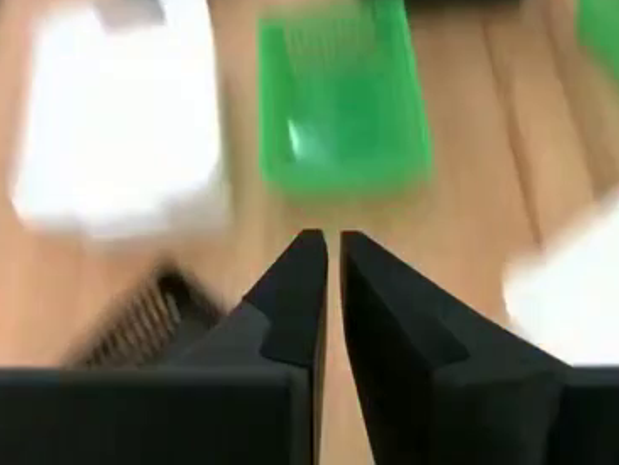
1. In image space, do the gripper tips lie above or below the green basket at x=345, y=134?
The gripper tips appear below the green basket at x=345, y=134 in the camera image.
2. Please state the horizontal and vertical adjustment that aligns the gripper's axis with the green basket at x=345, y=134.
The sideways and vertical offset from the gripper's axis to the green basket at x=345, y=134 is 4 centimetres right and 7 centimetres down.
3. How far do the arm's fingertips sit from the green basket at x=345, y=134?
The gap from the gripper tips to the green basket at x=345, y=134 is around 34 centimetres.
